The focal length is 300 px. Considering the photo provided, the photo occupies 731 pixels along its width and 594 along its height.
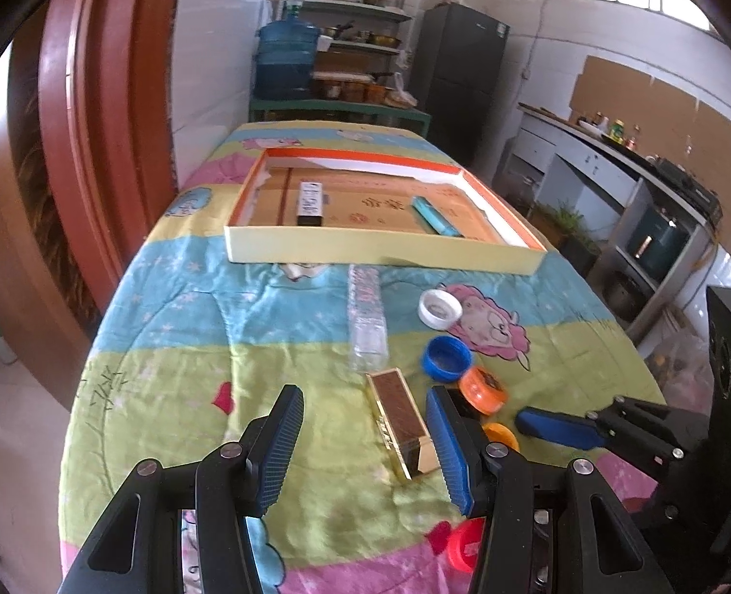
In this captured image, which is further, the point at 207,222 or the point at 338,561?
the point at 207,222

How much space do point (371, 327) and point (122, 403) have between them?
15.8 centimetres

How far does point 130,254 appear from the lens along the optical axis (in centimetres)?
27.6

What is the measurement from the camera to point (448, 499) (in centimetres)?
12.0

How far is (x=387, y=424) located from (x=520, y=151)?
1783mm

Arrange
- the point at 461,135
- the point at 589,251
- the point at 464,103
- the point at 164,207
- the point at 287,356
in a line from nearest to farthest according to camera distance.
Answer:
1. the point at 287,356
2. the point at 164,207
3. the point at 589,251
4. the point at 464,103
5. the point at 461,135

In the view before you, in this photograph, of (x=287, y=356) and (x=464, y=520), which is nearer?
(x=464, y=520)

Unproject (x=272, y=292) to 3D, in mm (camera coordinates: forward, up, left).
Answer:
(202, 4, 64)

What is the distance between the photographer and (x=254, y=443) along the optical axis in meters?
0.08

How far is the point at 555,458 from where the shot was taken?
0.455 ft

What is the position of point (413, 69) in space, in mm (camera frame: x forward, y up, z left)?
(1886, 1843, -383)

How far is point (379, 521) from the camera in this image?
0.11 metres

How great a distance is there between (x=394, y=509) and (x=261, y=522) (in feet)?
0.20

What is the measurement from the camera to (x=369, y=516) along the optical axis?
0.11m

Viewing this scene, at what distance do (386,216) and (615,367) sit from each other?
0.28 m

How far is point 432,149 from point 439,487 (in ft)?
2.28

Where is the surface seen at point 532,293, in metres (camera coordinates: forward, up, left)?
(0.262, 0.005, -0.163)

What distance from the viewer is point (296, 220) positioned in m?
0.28

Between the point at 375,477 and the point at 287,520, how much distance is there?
1.88 inches

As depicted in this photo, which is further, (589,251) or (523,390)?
(589,251)

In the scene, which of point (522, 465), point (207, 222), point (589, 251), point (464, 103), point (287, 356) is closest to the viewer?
point (522, 465)

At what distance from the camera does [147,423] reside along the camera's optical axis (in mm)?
118

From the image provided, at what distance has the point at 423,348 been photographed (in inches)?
7.49
